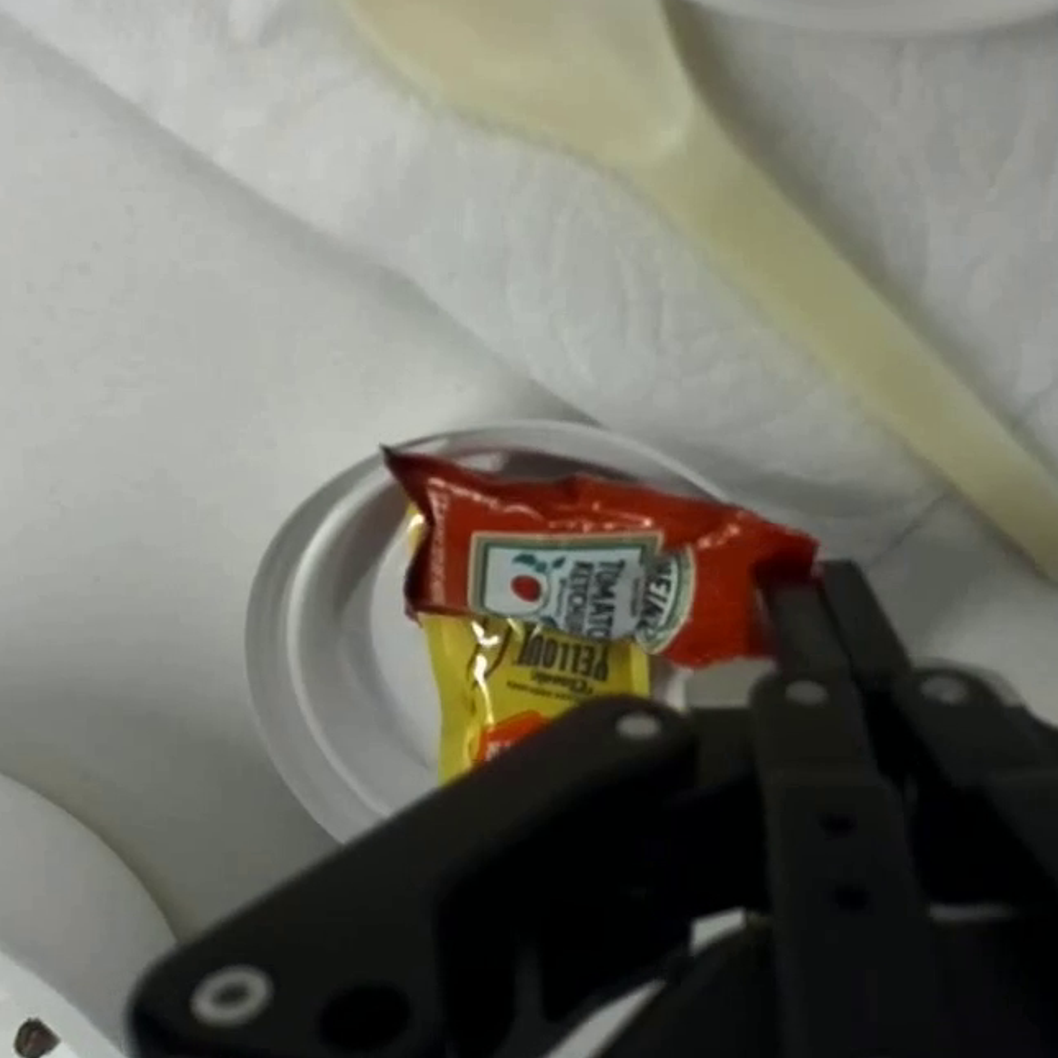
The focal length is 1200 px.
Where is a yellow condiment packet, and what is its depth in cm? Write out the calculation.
Position in the image: (525, 683)
Endpoints: (437, 698), (652, 670)
Size in pixels = √((652 − 437)² + (698 − 670)²) = 217 px
Real size ≈ 3.1 cm
Depth = focal length × real size / size in pixels = 1200 × 3.1 / 217 = 17.1 cm
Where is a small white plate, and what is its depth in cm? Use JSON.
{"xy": [287, 632], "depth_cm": 20.0}
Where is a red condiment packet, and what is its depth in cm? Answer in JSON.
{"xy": [589, 565], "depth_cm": 16.2}
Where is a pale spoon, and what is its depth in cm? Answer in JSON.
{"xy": [752, 205], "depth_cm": 15.8}
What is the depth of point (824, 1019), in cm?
7.5
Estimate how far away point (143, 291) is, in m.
0.185
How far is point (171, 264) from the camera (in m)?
0.182
